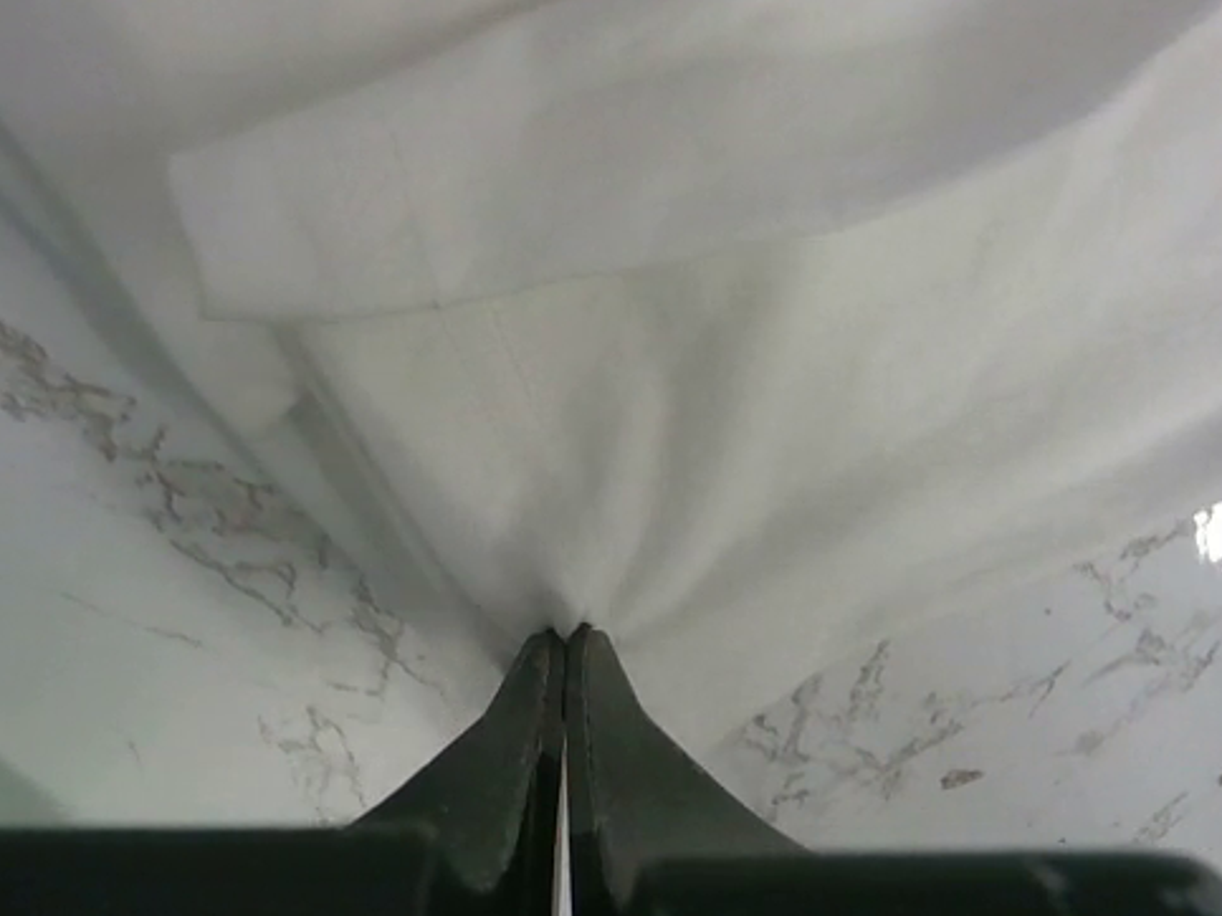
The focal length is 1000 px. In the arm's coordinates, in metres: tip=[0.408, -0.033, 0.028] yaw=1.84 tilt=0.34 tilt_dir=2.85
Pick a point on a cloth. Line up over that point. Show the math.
Cloth: pixel (573, 487)
Spot straight below the gripper: (549, 592)
Gap right in the image ≈ 0.004 m
Gap up in the image ≈ 0.019 m
Image right, in the arm's axes = (cos(yaw), sin(yaw)) = (cos(1.84), sin(1.84)) = (-0.266, 0.964)
Image up, in the arm's axes = (-sin(yaw), cos(yaw)) = (-0.964, -0.266)
Move = gap right × image right + gap up × image up = 0.004 × (-0.266, 0.964) + 0.019 × (-0.964, -0.266) = (-0.019, -0.001) m
Goal = tip + move = (0.408, -0.033) + (-0.019, -0.001) = (0.389, -0.034) m
Distance to move = √((-0.019)² + (-0.001)²) = 0.019 m
Lined up before moving (within 0.02 m)? 0.019 < 0.02, so yes
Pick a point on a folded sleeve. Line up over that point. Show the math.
Folded sleeve: pixel (588, 168)
Spot straight below the gripper: (549, 592)
Gap right in the image ≈ 0.006 m
Gap up in the image ≈ 0.068 m
Image right, in the arm's axes = (cos(yaw), sin(yaw)) = (cos(1.84), sin(1.84)) = (-0.266, 0.964)
Image up, in the arm's axes = (-sin(yaw), cos(yaw)) = (-0.964, -0.266)
Move = gap right × image right + gap up × image up = 0.006 × (-0.266, 0.964) + 0.068 × (-0.964, -0.266) = (-0.067, -0.012) m
Goal = tip + move = (0.408, -0.033) + (-0.067, -0.012) = (0.341, -0.045) m
Distance to move = √((-0.067)² + (-0.012)²) = 0.068 m
Lined up before moving (within 0.02 m)? 0.068 ≥ 0.02, so no
